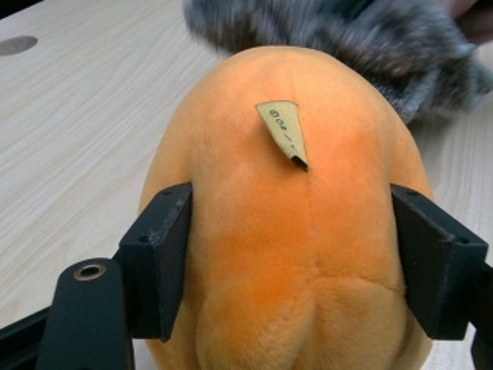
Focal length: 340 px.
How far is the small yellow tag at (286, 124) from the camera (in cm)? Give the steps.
Physical size: about 1.7 cm
Endpoints: (273, 102), (308, 161)
Size in pixels = sqrt((308 - 273)^2 + (161 - 102)^2) = 69 px
Distance from the camera = focal length * physical size / size in pixels = 340 * 1.7 / 69 = 8.4 cm
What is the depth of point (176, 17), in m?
0.407
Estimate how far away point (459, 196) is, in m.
0.204
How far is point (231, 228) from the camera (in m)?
0.076
